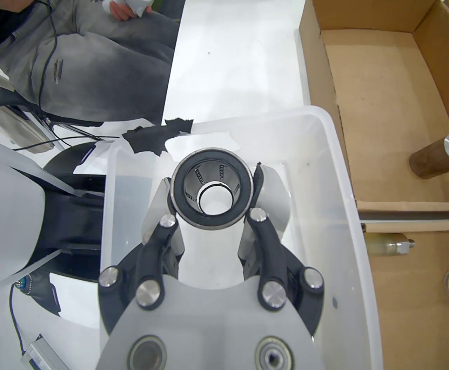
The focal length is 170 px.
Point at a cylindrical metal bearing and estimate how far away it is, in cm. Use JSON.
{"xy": [210, 156], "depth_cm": 10.8}
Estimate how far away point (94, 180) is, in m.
0.55
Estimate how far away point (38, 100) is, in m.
0.41
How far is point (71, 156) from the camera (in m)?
0.56
